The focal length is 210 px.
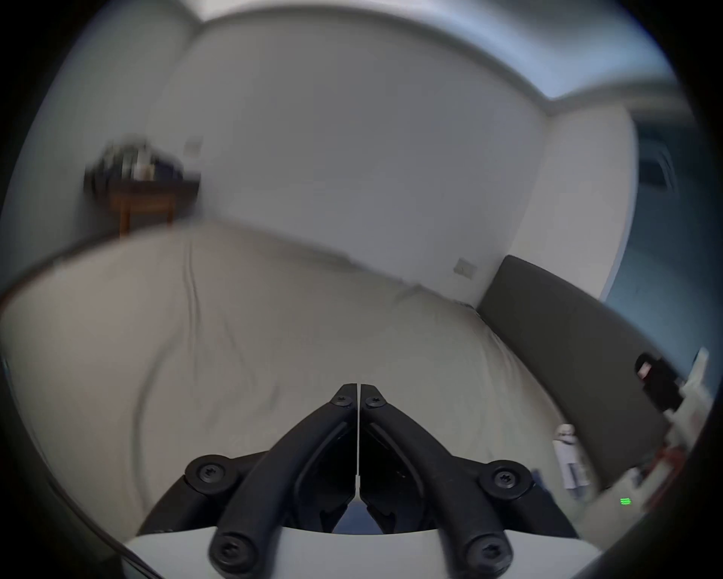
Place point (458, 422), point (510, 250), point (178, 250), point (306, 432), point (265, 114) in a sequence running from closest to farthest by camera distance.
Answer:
1. point (306, 432)
2. point (458, 422)
3. point (178, 250)
4. point (265, 114)
5. point (510, 250)

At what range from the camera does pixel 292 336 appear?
0.52m

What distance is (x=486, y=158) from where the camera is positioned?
1115 mm

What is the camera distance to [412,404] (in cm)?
45.0

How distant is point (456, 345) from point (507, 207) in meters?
1.13

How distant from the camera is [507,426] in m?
0.46

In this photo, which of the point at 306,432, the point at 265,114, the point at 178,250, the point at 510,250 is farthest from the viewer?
the point at 510,250

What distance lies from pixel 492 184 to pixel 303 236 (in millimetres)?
1334

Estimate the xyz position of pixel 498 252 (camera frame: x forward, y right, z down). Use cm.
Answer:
(136.1, 100.5, -28.1)

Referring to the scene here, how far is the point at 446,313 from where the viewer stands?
3.771 feet

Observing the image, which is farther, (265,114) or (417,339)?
(265,114)

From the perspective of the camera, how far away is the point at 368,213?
4.157 ft

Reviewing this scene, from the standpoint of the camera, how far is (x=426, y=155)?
1128mm

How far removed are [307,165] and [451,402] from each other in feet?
4.51

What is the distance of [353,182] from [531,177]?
1.35 meters

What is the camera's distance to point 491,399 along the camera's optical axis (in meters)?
0.56

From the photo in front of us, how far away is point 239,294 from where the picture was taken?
57.2cm

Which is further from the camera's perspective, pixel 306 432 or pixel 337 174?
pixel 337 174

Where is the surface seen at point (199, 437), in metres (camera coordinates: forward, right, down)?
(0.203, -0.236, 0.214)

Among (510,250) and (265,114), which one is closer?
(265,114)

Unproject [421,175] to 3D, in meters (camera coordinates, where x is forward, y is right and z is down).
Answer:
(1.178, 0.368, -0.717)

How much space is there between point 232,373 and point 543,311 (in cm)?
133.7

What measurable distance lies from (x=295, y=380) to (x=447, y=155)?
144.2cm
